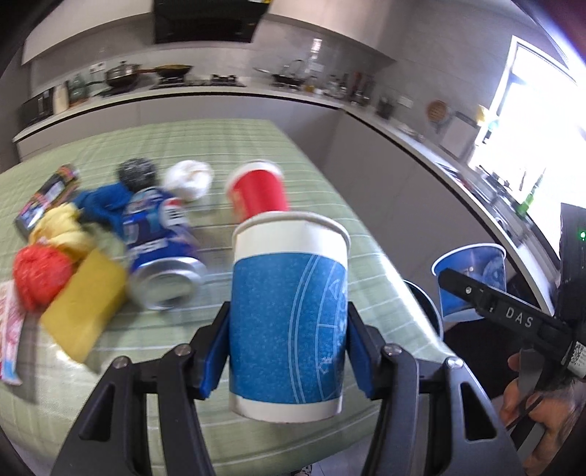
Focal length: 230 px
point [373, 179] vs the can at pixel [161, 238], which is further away The more distant is point [373, 179].
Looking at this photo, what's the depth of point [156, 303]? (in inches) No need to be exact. Somewhere near 6 in.
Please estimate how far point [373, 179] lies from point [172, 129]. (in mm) Roughly 1433 mm in a straight line.
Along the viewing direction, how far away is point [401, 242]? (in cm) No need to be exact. Roughly 136 cm.
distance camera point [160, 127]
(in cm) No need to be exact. It's roughly 43 cm from the lens.
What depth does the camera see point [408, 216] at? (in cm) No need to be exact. I'd estimate 128 cm.
